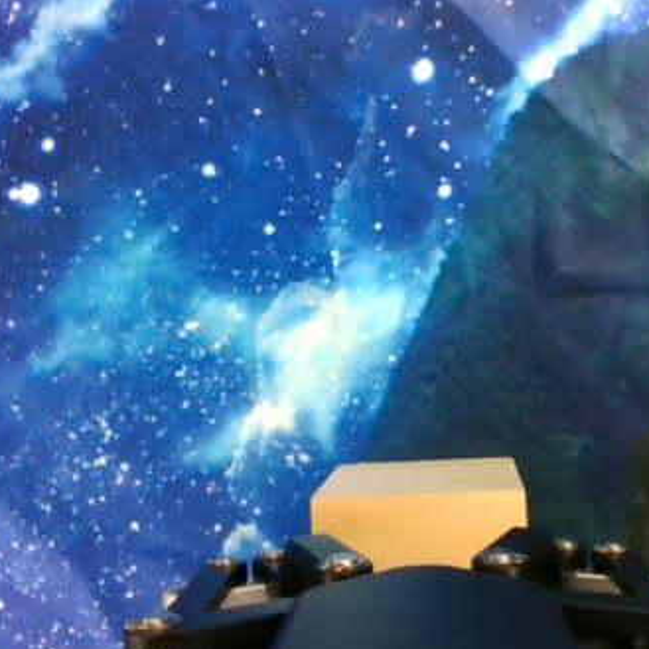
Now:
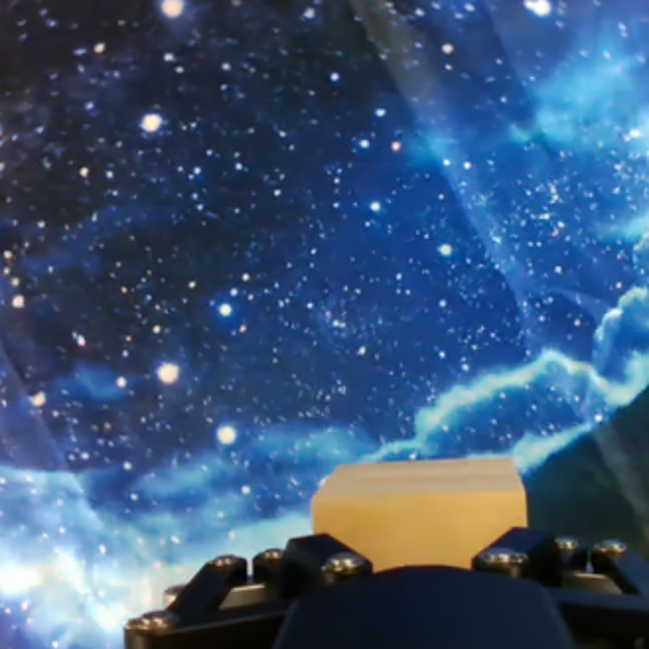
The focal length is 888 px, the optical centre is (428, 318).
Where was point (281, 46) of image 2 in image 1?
out of view
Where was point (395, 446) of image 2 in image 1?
out of view
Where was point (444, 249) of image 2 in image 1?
out of view
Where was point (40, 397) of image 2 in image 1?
out of view
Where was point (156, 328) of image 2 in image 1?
out of view
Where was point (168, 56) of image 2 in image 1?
out of view
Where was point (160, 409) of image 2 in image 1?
out of view
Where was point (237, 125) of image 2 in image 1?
out of view
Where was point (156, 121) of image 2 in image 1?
out of view
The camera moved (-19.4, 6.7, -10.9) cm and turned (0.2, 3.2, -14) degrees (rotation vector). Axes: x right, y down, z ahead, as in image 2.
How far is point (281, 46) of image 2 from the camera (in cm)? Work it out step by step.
Match in image 1: out of view, so can't triangulate
Depth by eye ≈ 41.3 cm
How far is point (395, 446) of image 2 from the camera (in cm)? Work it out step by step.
Match in image 1: out of view, so can't triangulate
Depth by eye ≈ 41.2 cm
